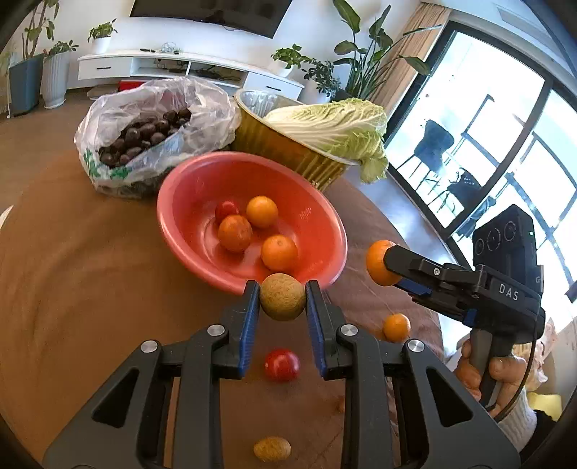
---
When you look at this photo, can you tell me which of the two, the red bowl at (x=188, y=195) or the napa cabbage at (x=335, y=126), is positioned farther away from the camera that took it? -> The napa cabbage
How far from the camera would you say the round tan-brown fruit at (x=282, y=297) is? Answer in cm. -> 11.0 centimeters
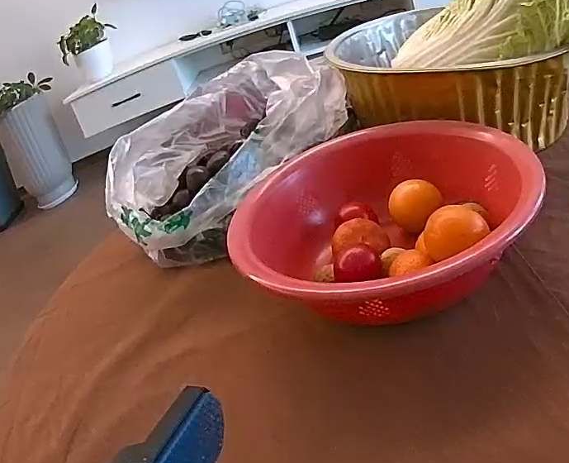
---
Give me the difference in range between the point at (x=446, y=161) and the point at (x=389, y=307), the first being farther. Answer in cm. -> 10.1 centimeters
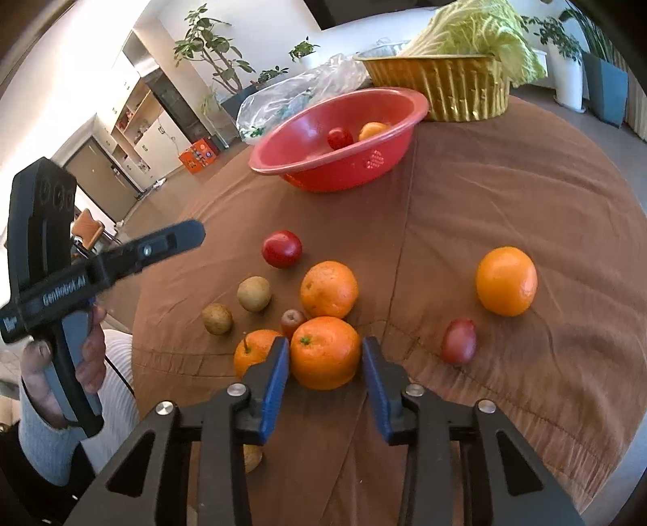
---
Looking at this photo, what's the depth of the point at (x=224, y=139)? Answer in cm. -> 245.1 centimeters
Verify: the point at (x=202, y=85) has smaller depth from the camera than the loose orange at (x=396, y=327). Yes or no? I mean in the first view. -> No
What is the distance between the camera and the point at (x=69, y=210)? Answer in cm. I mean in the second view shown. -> 216.1 centimeters
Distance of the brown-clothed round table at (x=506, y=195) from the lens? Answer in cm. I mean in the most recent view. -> 15.0 centimeters
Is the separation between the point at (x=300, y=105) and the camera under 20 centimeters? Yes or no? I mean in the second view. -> No
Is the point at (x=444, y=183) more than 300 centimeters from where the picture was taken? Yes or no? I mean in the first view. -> No
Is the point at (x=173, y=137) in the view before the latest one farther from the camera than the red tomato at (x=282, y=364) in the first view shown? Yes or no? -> Yes
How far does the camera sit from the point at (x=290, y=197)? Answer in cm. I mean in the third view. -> 26.0 centimeters
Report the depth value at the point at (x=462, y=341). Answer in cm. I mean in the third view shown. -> 10.2 centimeters
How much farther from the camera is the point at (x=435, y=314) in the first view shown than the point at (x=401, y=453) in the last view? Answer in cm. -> 20.8 centimeters
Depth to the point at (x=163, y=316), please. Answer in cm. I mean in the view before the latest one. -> 37.4 centimeters
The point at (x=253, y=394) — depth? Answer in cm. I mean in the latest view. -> 7.6 centimeters
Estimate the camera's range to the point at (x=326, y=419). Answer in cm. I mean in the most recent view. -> 12.1 centimeters
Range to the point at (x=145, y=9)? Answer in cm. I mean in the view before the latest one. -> 213.1 centimeters
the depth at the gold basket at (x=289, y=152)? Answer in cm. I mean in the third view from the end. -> 28.5 centimeters
